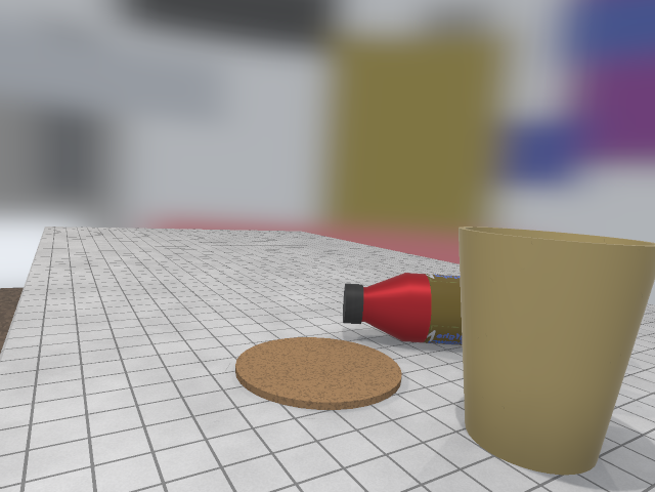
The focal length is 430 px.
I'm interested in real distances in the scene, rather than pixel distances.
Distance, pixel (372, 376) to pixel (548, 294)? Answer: around 119 millimetres
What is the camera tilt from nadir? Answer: around 84°
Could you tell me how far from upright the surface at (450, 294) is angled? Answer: around 38°
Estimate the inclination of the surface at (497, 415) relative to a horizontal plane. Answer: around 83°
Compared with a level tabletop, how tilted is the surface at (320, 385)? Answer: around 0°
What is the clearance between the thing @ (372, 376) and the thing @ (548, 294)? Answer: around 39 millimetres
